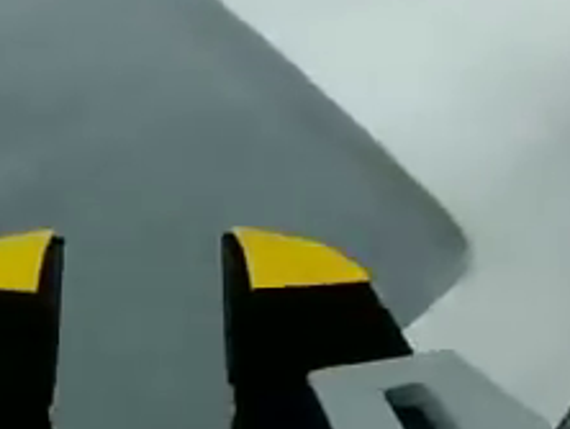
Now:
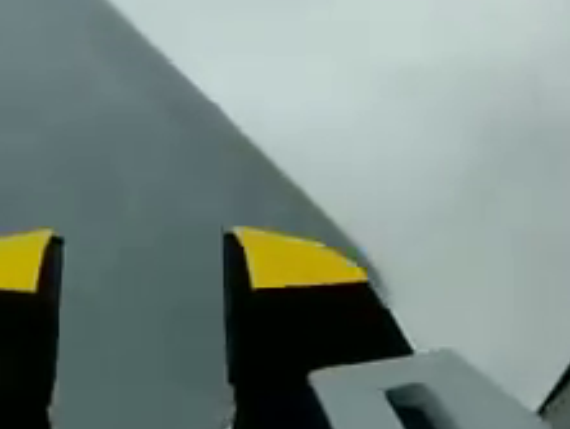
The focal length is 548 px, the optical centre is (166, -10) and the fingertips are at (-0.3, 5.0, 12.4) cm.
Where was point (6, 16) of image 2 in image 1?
[102, 3]
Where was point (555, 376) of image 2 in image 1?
out of view
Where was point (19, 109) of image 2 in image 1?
[122, 95]
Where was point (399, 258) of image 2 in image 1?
[487, 228]
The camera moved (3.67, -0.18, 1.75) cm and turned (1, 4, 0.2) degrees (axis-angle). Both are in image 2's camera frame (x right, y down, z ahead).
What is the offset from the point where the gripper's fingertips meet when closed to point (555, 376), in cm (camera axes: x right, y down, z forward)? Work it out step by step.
In image 1: out of view, so can't triangulate
Depth by eye ≈ 15.1 cm
Right of the camera ≈ 17.7 cm
Down from the camera ≈ 17.5 cm
From the fingertips = (right, down, depth) − fingertips = (17.7, 17.5, 15.1) − (-0.3, 5.0, 12.4) = (18.0, 12.5, 2.7) cm
If I closed now, would that point be between the fingertips? no
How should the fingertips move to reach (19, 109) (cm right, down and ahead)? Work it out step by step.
In image 1: (122, 95)
Lens distortion: too large to triangulate
Depth by eye ≈ 29.8 cm
Right of the camera ≈ -8.4 cm
Down from the camera ≈ 6.7 cm
From the fingertips = (right, down, depth) − fingertips = (-8.4, 6.7, 29.8) − (-0.3, 5.0, 12.4) = (-8.1, 1.7, 17.4) cm
If I closed now, would that point be between the fingertips? no
